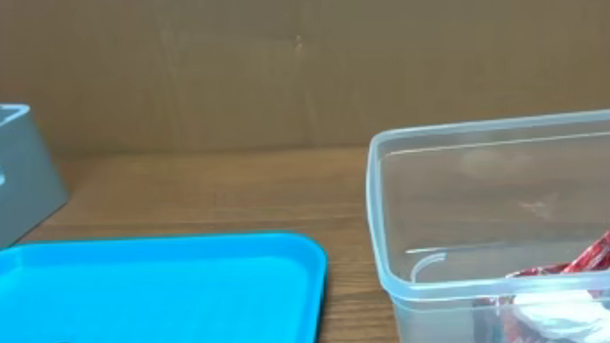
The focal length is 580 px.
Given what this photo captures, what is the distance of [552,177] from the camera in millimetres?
411

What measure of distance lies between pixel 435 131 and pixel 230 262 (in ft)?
0.64

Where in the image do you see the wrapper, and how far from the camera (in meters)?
(566, 315), 0.254 meters

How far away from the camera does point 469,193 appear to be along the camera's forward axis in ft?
1.38

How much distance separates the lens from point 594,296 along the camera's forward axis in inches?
9.58

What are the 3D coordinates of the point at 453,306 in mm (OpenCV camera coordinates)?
(67, 60, 252)

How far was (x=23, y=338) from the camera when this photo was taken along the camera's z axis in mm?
420

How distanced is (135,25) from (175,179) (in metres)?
0.17

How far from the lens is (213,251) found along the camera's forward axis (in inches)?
18.96

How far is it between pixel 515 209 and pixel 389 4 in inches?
10.09

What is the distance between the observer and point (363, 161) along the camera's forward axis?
0.61 m

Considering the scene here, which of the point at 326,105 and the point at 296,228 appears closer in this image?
the point at 296,228

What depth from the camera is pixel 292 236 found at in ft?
1.52

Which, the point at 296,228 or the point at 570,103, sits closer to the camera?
the point at 296,228

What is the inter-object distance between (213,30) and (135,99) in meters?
0.13

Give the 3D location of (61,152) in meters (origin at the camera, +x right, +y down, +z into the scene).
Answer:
(-0.303, -0.024, 0.748)

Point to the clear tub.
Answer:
[407, 267]

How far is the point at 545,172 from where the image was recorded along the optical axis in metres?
0.41

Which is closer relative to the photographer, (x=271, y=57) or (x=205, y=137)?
(x=271, y=57)
